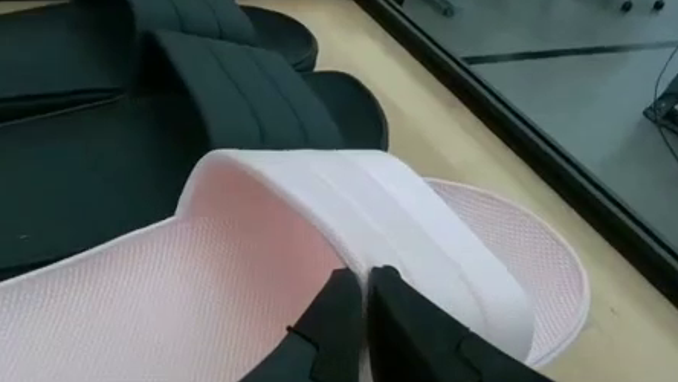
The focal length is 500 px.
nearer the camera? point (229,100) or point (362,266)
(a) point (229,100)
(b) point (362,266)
b
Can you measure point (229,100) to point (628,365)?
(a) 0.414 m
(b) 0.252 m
b
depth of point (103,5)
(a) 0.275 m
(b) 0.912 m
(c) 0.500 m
a
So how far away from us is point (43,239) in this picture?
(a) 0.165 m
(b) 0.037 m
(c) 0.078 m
a
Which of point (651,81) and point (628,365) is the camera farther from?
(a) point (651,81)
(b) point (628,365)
a
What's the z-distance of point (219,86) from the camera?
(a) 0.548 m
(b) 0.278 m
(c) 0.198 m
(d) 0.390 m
c
